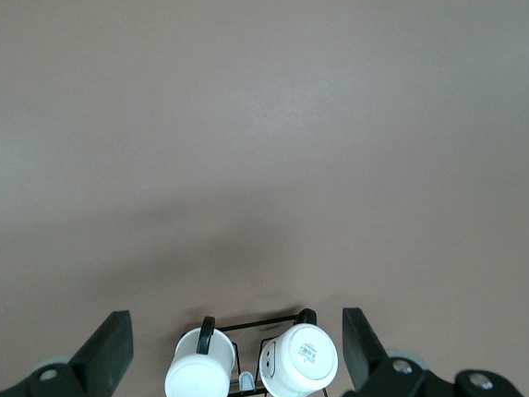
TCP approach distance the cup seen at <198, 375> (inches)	11.2
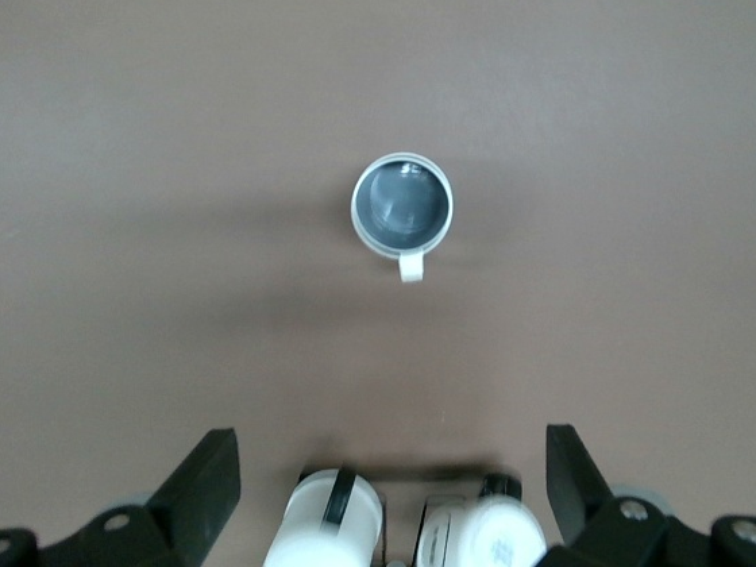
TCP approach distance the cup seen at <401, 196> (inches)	13.5
